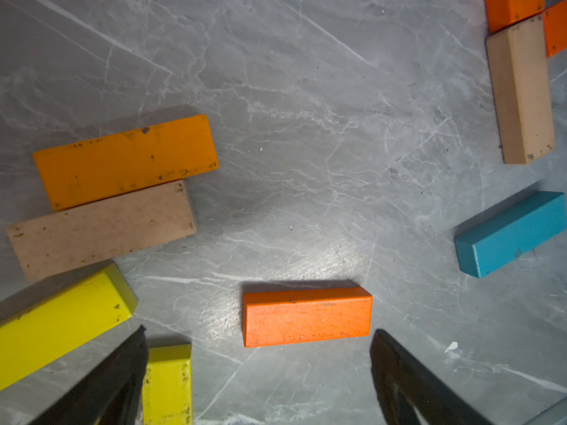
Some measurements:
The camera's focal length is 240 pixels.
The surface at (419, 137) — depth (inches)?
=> 7.0 inches
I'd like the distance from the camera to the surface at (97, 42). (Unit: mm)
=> 115 millimeters
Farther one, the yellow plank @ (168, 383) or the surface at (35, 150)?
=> the yellow plank @ (168, 383)
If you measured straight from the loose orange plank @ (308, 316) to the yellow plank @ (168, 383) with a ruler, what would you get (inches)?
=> 3.6 inches
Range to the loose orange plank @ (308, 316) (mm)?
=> 158 millimeters
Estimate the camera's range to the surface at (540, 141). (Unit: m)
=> 0.190 meters
